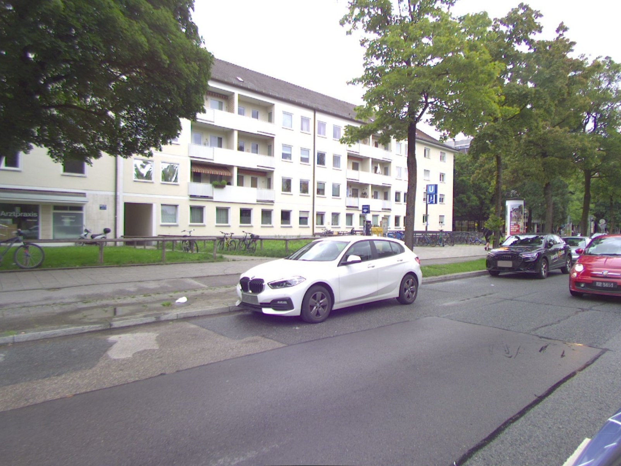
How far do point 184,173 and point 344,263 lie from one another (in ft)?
80.9

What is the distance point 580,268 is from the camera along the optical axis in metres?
9.13

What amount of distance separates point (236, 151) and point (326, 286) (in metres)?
26.8

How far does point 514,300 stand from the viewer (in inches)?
338

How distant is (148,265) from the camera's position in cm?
1257

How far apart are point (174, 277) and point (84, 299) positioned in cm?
273

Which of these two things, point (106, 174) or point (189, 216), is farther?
point (189, 216)

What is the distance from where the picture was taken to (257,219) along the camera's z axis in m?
33.5

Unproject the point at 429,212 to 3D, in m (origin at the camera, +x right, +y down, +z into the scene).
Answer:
(16.01, -2.64, 52.10)

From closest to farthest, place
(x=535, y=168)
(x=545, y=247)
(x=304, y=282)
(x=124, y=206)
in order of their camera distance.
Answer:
1. (x=304, y=282)
2. (x=545, y=247)
3. (x=535, y=168)
4. (x=124, y=206)

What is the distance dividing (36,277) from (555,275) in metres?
15.9

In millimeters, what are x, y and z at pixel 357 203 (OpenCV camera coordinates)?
(5090, -3125, 42151)

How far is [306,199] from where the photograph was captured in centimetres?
3725

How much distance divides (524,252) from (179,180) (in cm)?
2368

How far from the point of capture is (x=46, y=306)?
706 centimetres

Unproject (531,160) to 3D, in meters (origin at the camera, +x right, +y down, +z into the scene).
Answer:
(11.92, -3.75, 20.72)

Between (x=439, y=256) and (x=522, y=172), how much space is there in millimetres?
6763

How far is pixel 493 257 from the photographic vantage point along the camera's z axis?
44.1ft

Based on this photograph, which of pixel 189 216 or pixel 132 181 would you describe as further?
pixel 189 216

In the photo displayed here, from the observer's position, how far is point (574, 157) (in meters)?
21.4

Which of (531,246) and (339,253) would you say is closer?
(339,253)

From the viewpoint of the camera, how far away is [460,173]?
5987cm

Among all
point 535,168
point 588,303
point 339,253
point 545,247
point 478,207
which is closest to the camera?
point 339,253
